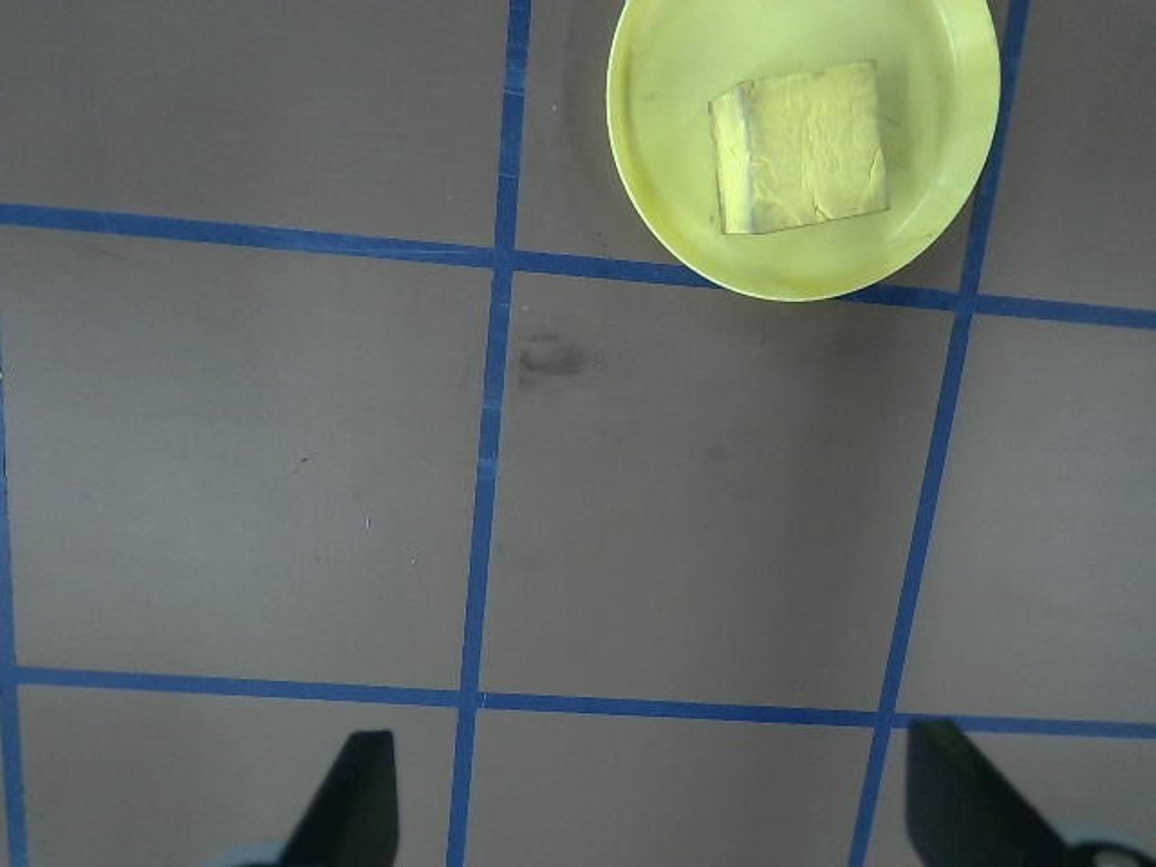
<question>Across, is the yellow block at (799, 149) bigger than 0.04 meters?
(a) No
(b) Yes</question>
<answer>b</answer>
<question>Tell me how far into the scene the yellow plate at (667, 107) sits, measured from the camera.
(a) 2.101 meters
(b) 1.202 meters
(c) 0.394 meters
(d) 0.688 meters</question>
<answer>c</answer>
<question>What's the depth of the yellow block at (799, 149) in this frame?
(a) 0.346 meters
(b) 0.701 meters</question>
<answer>a</answer>
